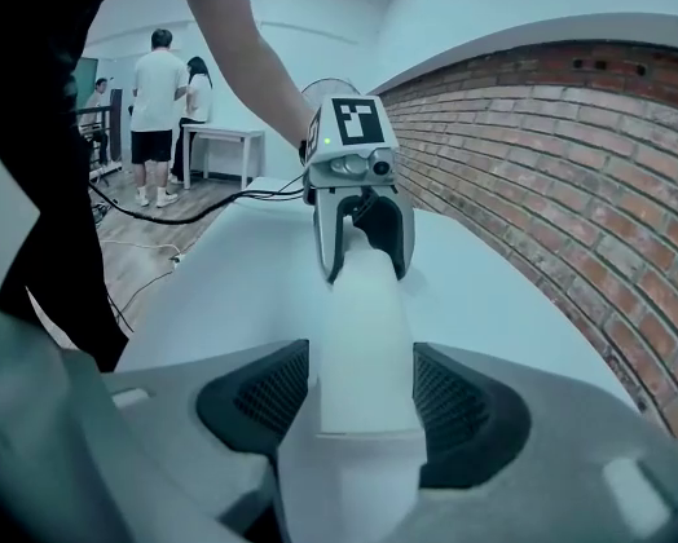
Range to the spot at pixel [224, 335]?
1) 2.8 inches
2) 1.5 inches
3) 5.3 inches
3
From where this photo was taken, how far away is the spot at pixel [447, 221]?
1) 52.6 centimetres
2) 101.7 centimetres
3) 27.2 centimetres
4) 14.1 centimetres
1
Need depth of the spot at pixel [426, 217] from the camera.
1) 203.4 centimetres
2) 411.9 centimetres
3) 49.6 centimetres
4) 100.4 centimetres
3
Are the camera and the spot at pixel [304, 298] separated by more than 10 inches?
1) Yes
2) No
2
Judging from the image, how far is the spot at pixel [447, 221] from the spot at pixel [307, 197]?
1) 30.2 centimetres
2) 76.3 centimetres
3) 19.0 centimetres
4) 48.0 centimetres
4
